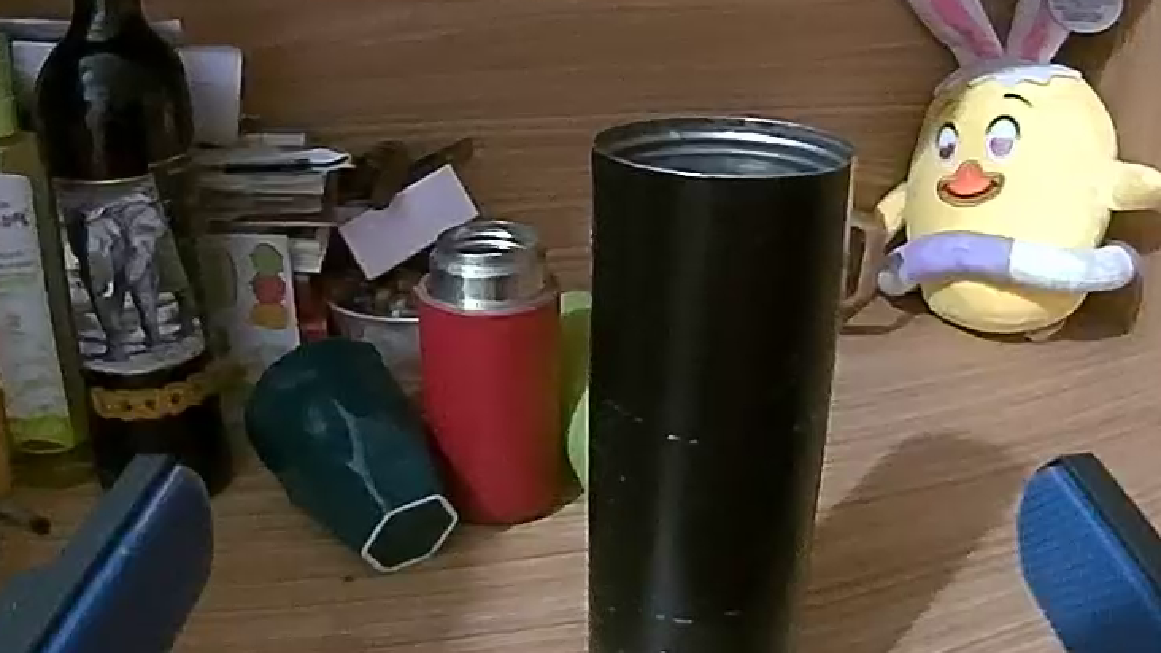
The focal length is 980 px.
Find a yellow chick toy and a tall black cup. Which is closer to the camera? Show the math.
Yellow chick toy: at (1010, 196), depth ≈ 56.2 cm
Tall black cup: at (728, 267), depth ≈ 21.1 cm
Depths: 21.1 < 56.2
Closer to the camera: tall black cup
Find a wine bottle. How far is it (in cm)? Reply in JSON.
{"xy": [110, 96], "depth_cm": 35.6}
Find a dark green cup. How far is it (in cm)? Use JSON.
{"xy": [331, 425], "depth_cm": 38.2}
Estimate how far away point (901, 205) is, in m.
0.671
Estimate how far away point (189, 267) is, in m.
0.390
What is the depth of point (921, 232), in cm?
61.6
